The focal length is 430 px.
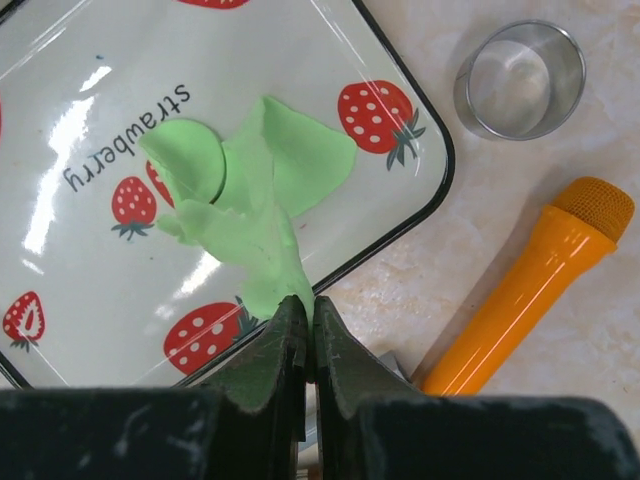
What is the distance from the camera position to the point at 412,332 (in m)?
0.319

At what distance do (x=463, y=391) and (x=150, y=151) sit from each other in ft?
0.880

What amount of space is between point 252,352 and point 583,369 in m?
0.320

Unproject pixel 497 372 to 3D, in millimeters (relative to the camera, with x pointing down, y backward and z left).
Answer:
(100, -323, -134)

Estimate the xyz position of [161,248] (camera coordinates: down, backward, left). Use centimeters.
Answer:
(0.6, -30.9, 11.3)

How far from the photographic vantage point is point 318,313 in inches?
4.78

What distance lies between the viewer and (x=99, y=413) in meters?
0.033

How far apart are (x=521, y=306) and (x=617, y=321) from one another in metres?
0.097

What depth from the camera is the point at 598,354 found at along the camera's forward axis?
1.046 ft

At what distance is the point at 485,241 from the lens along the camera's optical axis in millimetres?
307

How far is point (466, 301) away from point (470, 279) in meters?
0.017

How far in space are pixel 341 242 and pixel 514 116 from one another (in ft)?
0.479

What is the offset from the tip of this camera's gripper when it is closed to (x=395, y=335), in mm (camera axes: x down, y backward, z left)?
(49, -171, -59)

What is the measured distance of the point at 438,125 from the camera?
0.964ft

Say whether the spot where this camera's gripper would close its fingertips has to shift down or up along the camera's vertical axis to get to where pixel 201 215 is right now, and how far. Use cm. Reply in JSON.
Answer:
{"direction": "up", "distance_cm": 3.8}

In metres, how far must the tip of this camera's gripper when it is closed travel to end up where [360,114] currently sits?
0.181

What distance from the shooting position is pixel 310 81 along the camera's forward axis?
0.948 feet

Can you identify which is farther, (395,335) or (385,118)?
(395,335)

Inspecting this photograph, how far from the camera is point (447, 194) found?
30.3cm

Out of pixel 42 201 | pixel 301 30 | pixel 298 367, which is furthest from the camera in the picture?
pixel 42 201

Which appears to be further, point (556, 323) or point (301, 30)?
point (556, 323)

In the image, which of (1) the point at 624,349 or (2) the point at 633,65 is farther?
(1) the point at 624,349

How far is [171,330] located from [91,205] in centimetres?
10.6

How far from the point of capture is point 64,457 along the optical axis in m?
0.031

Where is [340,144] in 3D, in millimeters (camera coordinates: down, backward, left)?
(-65, -295, -14)

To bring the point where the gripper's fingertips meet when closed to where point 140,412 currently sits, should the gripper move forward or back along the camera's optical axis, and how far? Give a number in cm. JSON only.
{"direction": "back", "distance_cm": 11.6}

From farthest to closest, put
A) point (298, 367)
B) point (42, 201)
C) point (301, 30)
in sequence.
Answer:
point (42, 201), point (301, 30), point (298, 367)
